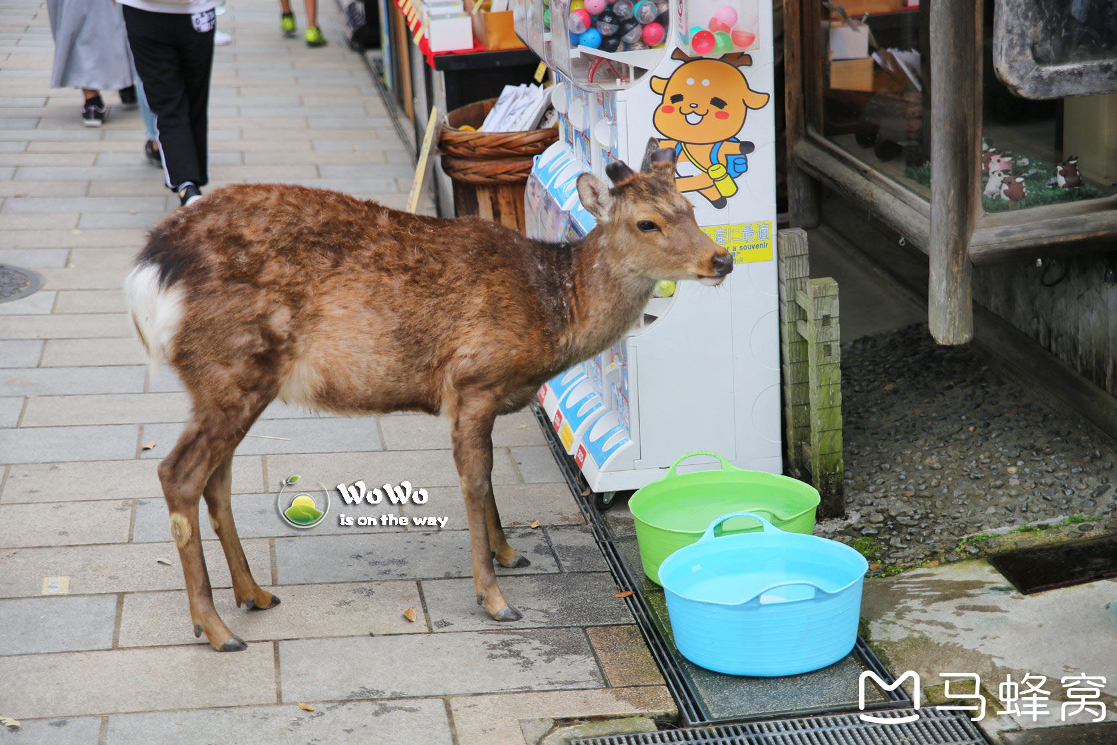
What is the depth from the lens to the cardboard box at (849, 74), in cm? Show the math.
Edge pixels: (829, 74), (873, 74)
Actual size parallel to the image plane: about 23.7 cm
Apparent size = 873 - 829 = 44 px
Focal length: about 1140 px
Distance from the camera = focal length * actual size / apparent size = 1140 * 23.7 / 44 = 614.0 cm
